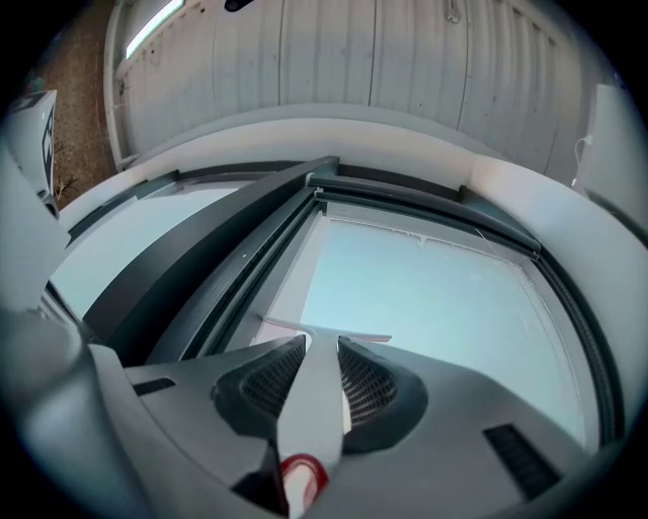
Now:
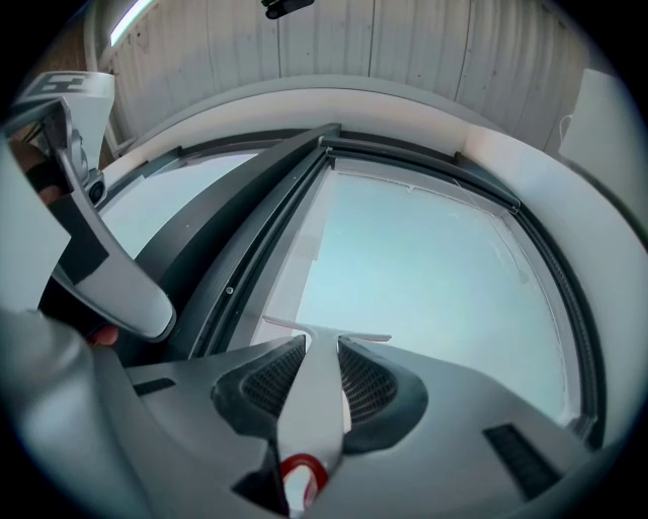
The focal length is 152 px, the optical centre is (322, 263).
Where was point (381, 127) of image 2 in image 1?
[380, 160]
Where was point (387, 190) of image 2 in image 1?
[391, 244]
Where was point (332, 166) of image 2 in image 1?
[323, 211]
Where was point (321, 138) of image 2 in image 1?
[309, 176]
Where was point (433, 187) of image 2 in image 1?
[447, 236]
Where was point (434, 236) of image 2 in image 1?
[456, 323]
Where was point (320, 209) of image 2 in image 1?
[295, 285]
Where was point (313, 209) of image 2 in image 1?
[284, 285]
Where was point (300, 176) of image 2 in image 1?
[254, 249]
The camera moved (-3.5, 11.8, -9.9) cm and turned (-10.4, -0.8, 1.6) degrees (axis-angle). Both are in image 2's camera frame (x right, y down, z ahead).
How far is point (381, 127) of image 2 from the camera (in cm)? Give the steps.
In image 1: (380, 160)
Lens distortion: too large to triangulate
Estimated depth ≈ 80.0 cm
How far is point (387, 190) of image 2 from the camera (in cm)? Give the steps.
In image 1: (391, 244)
Lens distortion: too large to triangulate
Estimated depth ≈ 43.1 cm
